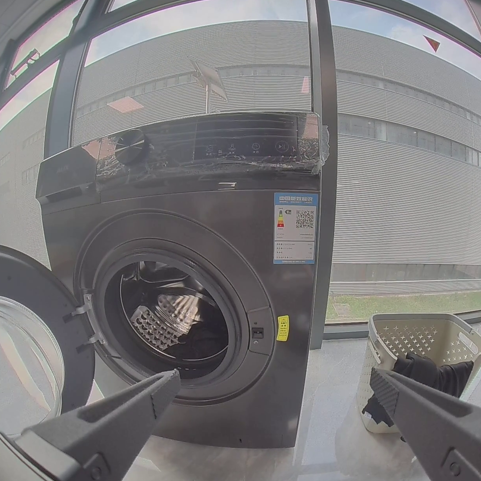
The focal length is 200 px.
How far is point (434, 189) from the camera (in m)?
0.880
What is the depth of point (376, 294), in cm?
106.9
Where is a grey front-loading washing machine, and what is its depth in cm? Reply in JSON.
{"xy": [180, 227], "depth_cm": 31.0}
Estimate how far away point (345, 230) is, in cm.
95.8
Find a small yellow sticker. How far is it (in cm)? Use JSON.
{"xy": [282, 334], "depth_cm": 36.5}
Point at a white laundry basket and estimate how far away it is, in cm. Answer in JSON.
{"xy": [441, 338], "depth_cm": 62.1}
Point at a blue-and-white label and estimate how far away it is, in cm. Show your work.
Position in the image: (295, 211)
Endpoints: (294, 263), (296, 193)
Size in pixels = sqrt((296 - 294)**2 + (263 - 193)**2) = 70 px
Real size ~ 10.9 cm
Depth = focal length * real size / size in pixels = 200 * 10.9 / 70 = 31.1 cm
